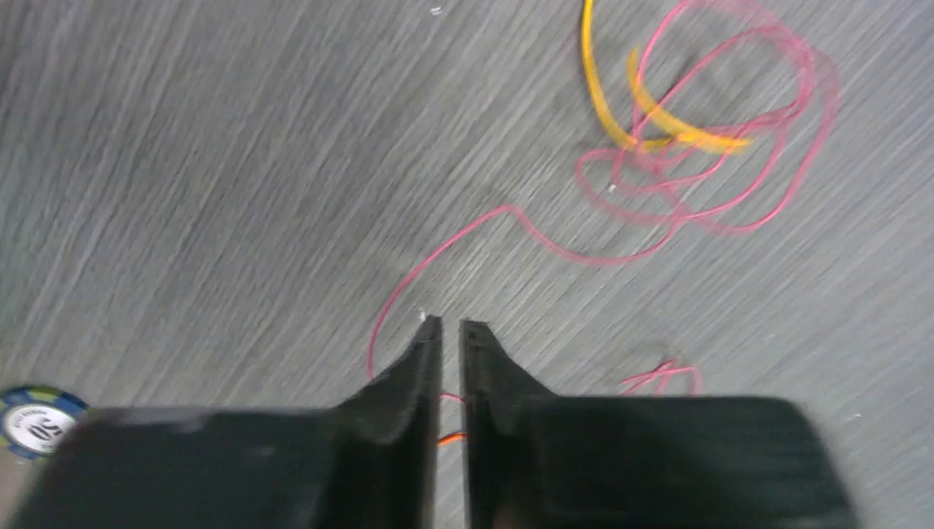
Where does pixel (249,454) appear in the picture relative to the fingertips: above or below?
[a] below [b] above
[a] below
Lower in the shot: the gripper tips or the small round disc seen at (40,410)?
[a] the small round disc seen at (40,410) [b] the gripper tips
[a] the small round disc seen at (40,410)
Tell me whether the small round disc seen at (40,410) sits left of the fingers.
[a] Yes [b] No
[a] Yes
